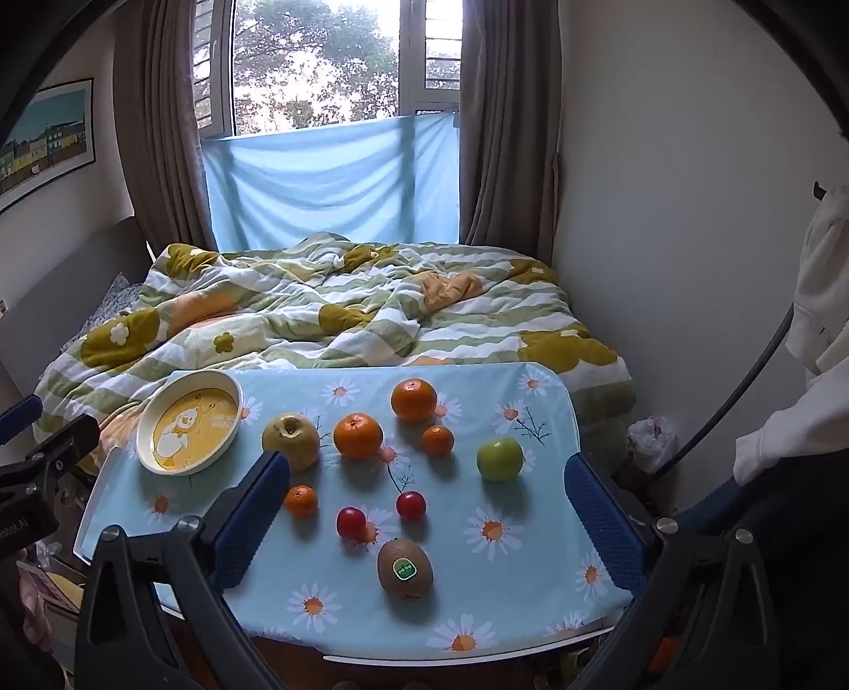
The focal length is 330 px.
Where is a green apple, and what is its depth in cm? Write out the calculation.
Pixel: (499, 458)
Edges: (478, 467), (522, 452)
Apparent span = sqrt((522 - 478)^2 + (467 - 452)^2) = 46 px
True span ≈ 5.1 cm
Distance from the camera = focal length * true span / apparent span = 330 * 5.1 / 46 = 36.6 cm
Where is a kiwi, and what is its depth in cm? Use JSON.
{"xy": [405, 574], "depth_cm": 24.5}
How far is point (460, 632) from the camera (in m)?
0.224
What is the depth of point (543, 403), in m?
0.448
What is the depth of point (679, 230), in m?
0.578
